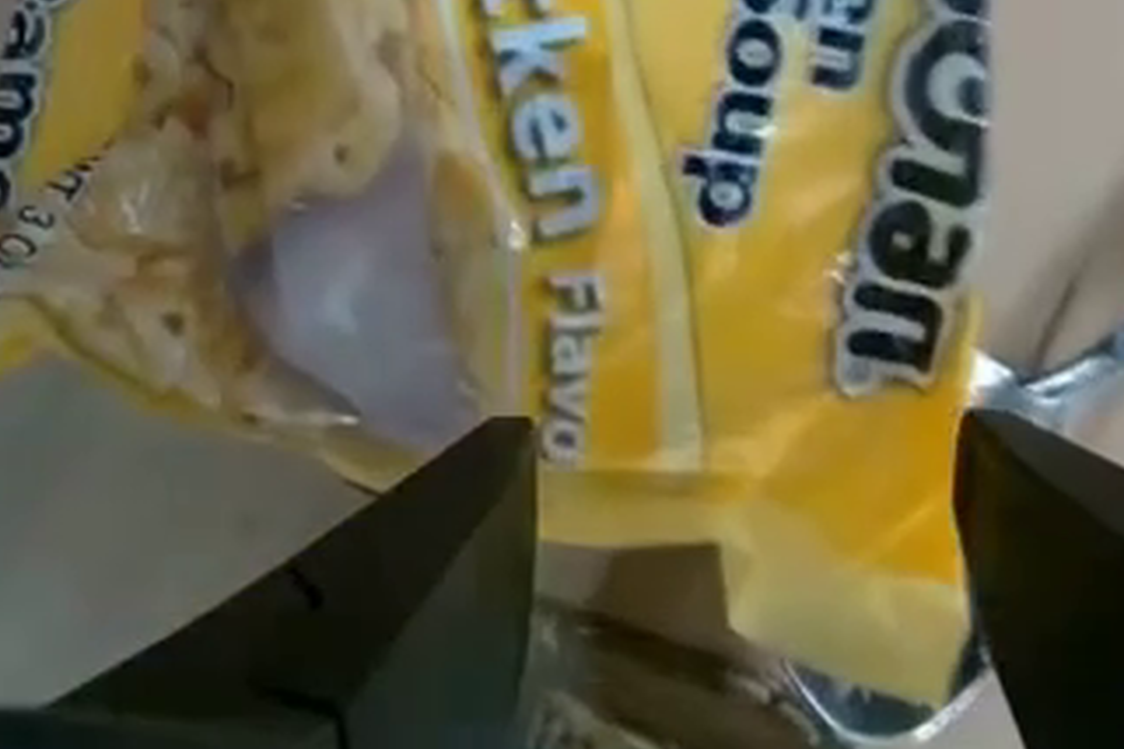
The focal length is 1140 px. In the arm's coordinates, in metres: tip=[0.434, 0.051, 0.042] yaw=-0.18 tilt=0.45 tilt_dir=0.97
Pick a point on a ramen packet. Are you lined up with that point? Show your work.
Ramen packet: pixel (484, 127)
Where the gripper would land: (737, 461)
Gap right in the picture ≈ -0.027 m
Gap up in the picture ≈ 0.034 m
Picture right, in the arm's axes = (cos(yaw), sin(yaw)) = (cos(-0.18), sin(-0.18)) = (0.984, -0.179)
Picture up, in the arm's axes = (-sin(yaw), cos(yaw)) = (0.179, 0.984)
Move = gap right * picture right + gap up * picture up = -0.027 * (0.984, -0.179) + 0.034 * (0.179, 0.984) = (-0.020, 0.038) m
Goal = tip + move = (0.434, 0.051) + (-0.020, 0.038) = (0.414, 0.089) m
Distance to move = sqrt((-0.020)^2 + 0.038^2) = 0.043 m
Lined up (within 0.02 m)? 0.043 >= 0.02, so no
